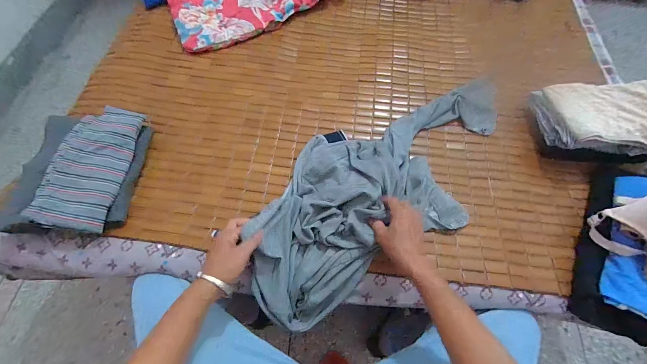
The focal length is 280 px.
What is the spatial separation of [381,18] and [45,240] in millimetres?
915

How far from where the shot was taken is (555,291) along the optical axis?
0.479 metres

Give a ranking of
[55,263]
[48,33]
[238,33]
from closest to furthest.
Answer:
[55,263] → [238,33] → [48,33]

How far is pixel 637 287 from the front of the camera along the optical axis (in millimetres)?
443

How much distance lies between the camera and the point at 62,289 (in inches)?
34.37

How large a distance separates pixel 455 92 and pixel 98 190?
29.45 inches

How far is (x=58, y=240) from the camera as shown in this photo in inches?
19.13

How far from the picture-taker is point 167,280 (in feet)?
1.541

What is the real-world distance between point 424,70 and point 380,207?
43.3 cm

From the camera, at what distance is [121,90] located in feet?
2.095

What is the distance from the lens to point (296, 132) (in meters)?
0.630

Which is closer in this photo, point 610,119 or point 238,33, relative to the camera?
point 610,119

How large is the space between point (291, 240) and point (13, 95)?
5.069ft

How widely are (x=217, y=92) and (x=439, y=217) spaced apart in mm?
565

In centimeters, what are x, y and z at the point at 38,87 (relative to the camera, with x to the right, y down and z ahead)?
(-129.0, -42.8, 127.2)

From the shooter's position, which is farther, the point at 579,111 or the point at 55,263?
the point at 579,111

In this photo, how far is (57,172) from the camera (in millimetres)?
503

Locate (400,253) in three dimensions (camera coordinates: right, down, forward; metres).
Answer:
(0.111, 0.103, 0.407)

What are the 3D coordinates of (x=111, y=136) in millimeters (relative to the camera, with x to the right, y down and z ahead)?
(-418, -90, 554)

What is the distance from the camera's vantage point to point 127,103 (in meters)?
0.624

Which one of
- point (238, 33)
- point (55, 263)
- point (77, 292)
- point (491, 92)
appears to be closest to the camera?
point (55, 263)

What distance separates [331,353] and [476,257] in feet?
1.873

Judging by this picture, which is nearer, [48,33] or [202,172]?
[202,172]
